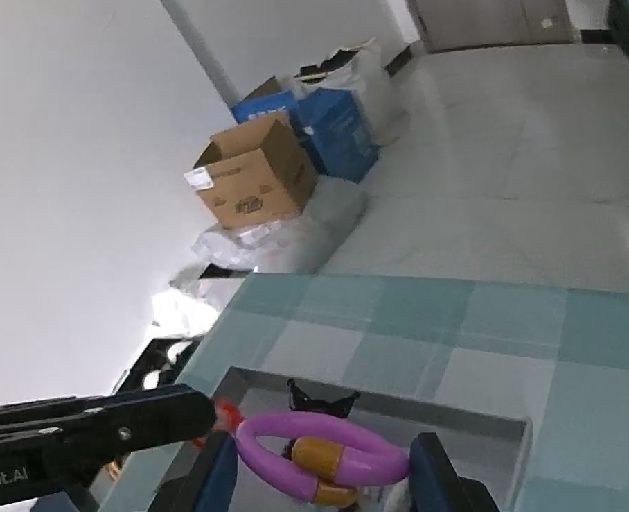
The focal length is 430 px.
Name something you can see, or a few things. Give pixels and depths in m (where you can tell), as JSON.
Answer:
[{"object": "table", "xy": [626, 349], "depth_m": 0.209}, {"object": "bracelet", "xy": [314, 453]}]

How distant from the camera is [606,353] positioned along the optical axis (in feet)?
0.70

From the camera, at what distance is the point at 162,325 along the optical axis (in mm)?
1098

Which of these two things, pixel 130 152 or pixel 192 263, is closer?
pixel 130 152

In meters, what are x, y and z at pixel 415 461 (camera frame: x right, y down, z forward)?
(0.028, 0.056, 0.106)

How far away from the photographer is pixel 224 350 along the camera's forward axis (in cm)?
36.8

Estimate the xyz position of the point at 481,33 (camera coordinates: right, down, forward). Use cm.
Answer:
(87.7, -125.2, 198.7)

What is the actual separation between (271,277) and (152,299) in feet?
2.64

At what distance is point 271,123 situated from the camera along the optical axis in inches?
43.69

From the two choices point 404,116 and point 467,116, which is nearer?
point 467,116

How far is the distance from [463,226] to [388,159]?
0.48m

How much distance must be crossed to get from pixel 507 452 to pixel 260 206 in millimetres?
999

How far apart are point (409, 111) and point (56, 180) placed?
1.33m

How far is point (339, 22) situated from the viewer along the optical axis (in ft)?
5.72

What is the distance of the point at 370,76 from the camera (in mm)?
1389

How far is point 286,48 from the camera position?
4.929ft

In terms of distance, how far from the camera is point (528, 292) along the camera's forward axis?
0.28 m

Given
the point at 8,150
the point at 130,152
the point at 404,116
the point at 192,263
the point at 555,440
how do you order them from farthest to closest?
the point at 404,116
the point at 192,263
the point at 130,152
the point at 8,150
the point at 555,440
